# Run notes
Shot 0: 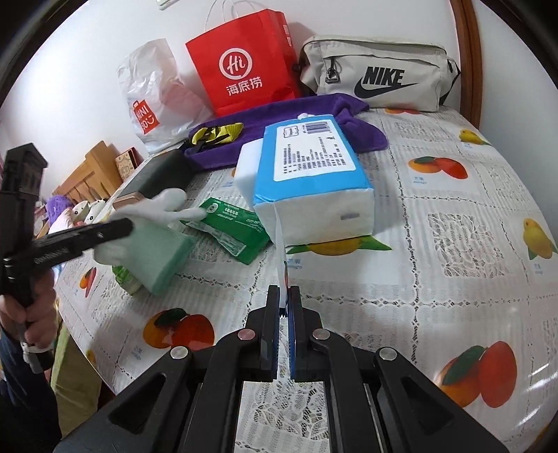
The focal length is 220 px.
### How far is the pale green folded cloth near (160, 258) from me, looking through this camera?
18.5 centimetres

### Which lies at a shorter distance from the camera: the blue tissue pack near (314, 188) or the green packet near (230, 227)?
the blue tissue pack

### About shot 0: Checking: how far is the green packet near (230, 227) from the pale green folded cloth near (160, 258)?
7.9 centimetres

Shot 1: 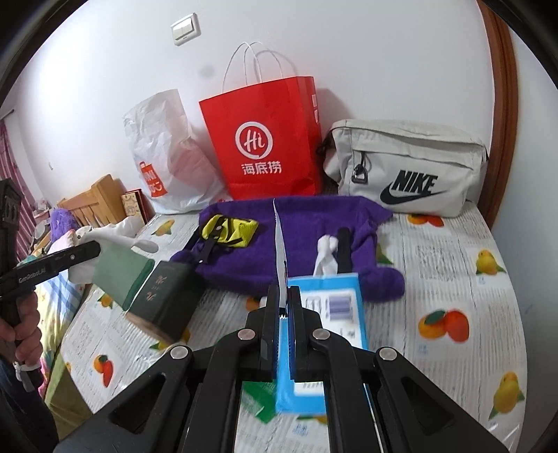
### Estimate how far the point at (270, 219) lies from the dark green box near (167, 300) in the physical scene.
26.2 centimetres

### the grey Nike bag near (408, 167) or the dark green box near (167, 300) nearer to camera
the dark green box

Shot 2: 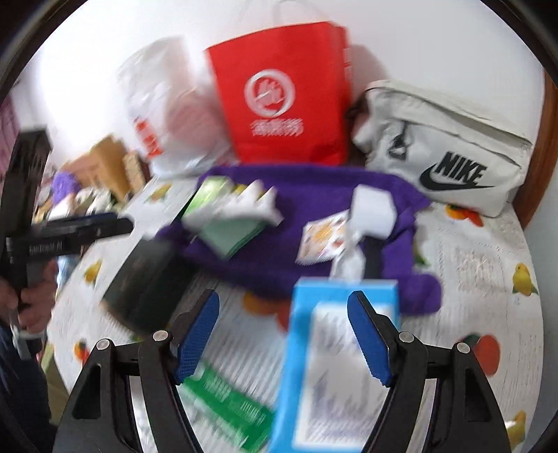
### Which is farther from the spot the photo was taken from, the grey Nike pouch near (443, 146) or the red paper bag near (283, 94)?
the red paper bag

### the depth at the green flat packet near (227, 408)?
15.5 centimetres

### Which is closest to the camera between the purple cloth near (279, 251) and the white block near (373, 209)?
the white block

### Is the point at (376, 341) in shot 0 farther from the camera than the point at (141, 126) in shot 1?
no

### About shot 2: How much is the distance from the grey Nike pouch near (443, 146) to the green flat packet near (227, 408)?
42.4 centimetres

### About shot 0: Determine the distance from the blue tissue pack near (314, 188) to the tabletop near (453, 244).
13.4 centimetres

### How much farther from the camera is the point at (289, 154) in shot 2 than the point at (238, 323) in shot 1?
9.3 centimetres

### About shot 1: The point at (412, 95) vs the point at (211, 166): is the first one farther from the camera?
no

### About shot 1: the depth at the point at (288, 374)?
17.1 centimetres

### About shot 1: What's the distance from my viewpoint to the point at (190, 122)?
53.3 centimetres

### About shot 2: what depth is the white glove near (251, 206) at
26.5 centimetres

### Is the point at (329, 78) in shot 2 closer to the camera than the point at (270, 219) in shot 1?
yes

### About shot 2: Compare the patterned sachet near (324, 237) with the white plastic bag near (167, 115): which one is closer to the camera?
the patterned sachet

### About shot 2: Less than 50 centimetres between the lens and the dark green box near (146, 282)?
yes

